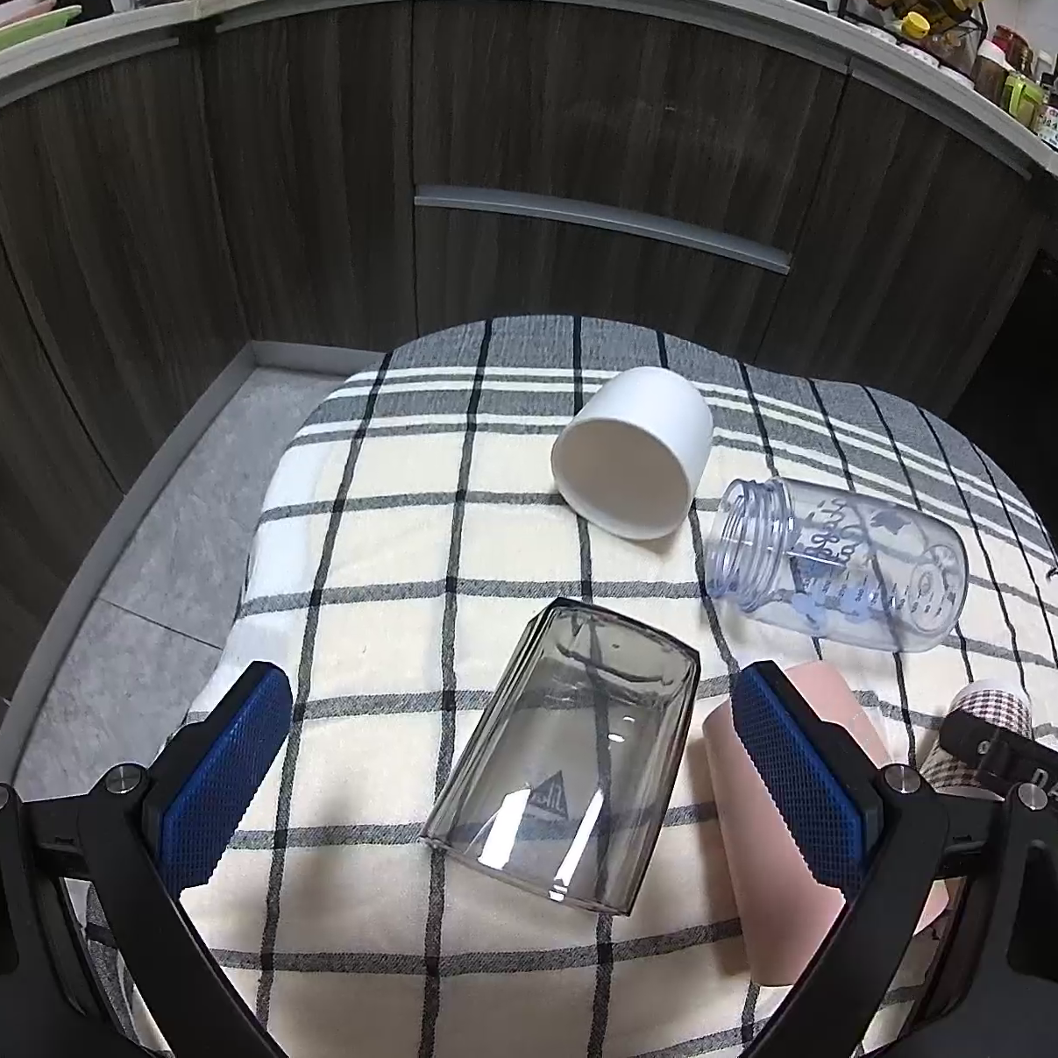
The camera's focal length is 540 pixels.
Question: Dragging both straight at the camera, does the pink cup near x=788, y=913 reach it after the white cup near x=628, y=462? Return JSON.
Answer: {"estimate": "no"}

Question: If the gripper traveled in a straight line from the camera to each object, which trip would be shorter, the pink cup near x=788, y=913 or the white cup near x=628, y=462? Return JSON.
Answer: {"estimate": "the pink cup"}

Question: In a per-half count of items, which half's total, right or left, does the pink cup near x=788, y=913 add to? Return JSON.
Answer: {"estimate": "right"}

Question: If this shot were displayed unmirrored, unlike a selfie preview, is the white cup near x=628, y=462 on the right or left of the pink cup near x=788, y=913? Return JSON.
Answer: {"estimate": "left"}

